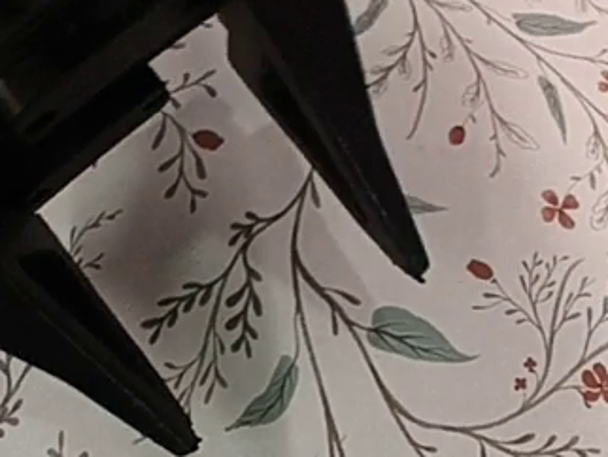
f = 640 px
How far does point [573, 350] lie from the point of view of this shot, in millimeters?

It's roughly 176 mm from the lens.

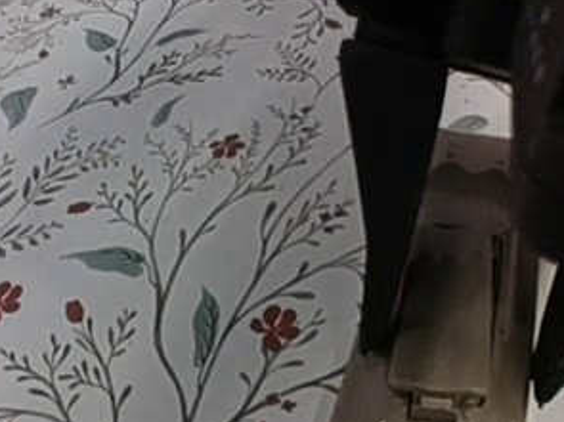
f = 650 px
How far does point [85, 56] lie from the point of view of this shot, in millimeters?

It's roughly 318 mm from the lens.

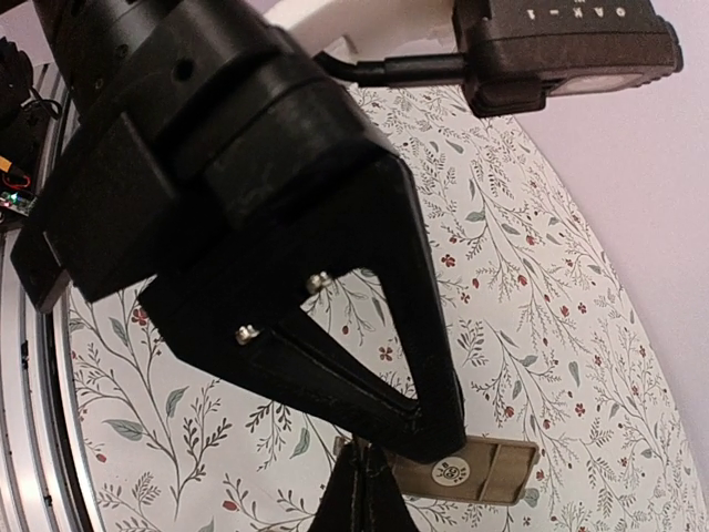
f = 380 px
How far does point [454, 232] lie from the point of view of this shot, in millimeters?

It's roughly 433 mm from the lens.

